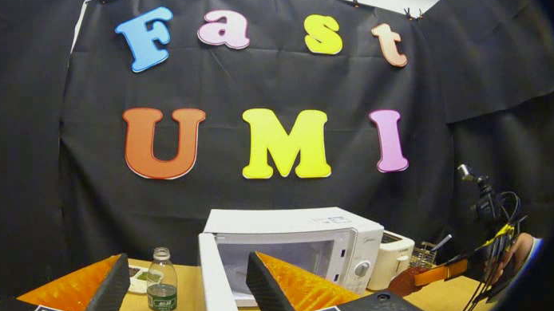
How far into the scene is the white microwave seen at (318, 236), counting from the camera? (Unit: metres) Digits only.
0.485

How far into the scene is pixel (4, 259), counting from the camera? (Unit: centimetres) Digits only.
36.3

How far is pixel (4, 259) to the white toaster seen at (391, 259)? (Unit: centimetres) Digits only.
108.9

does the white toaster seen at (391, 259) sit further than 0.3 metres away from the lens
Yes.

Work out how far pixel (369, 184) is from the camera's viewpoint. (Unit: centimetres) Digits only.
95.4

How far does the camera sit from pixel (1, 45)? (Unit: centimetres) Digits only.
34.7

